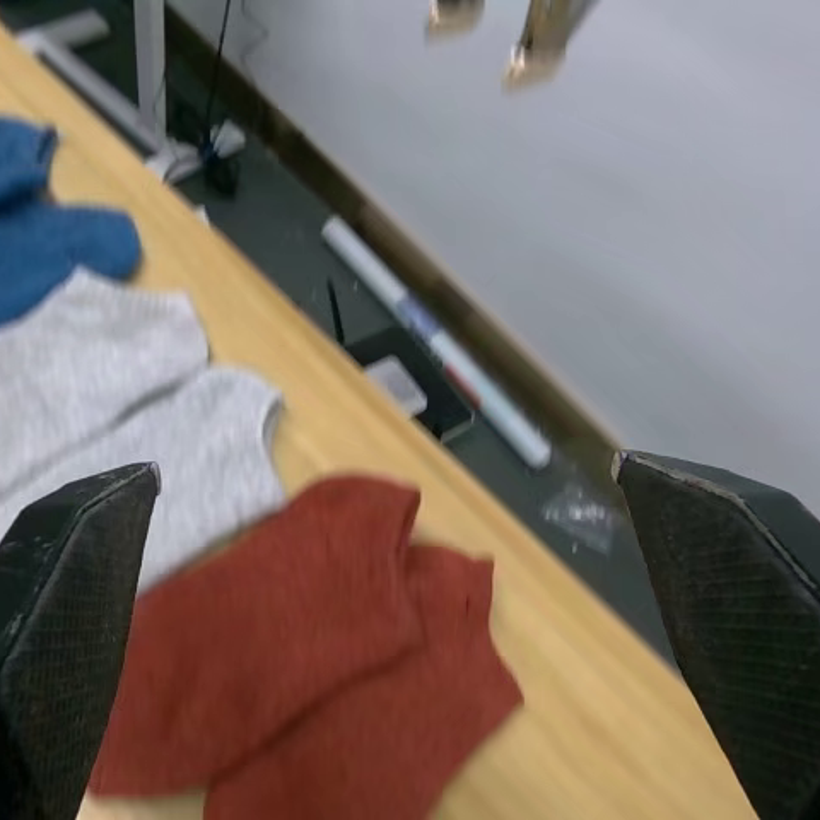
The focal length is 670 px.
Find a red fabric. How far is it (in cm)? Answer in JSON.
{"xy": [323, 619], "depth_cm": 30.7}
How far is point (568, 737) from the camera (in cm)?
31.5
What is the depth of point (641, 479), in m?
0.10
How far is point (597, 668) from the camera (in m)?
0.34
